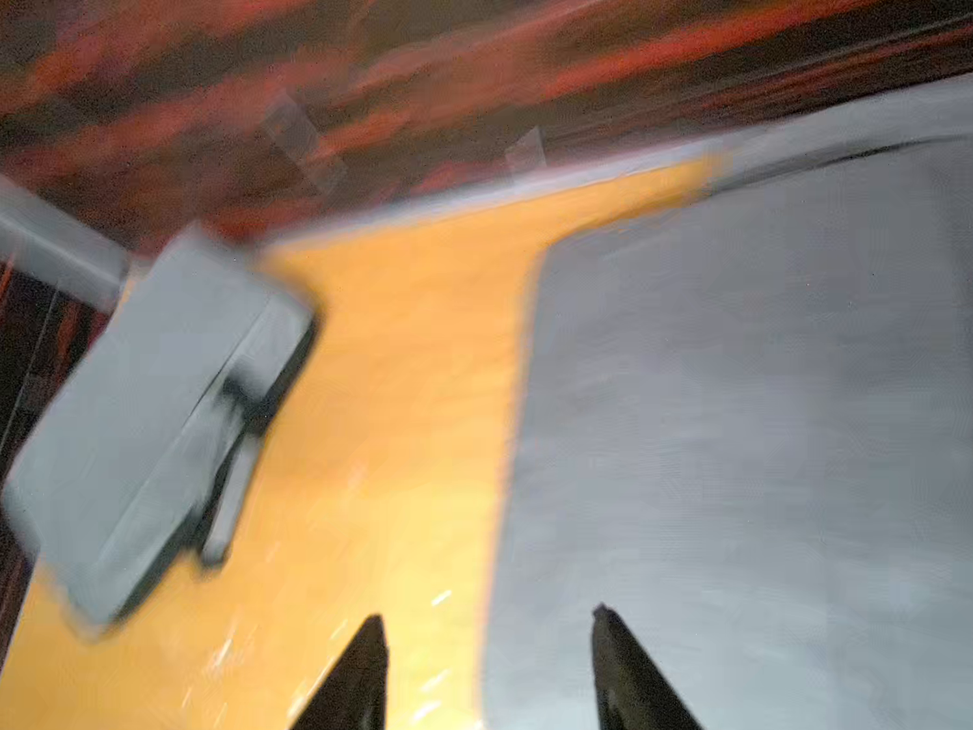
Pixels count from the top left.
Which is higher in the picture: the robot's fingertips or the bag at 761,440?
the bag at 761,440
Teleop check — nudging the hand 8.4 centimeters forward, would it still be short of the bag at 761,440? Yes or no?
yes
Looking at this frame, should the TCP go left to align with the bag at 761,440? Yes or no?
no
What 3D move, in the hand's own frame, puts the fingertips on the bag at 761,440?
18.2 centimeters right, 6.3 centimeters down and 17.4 centimeters forward
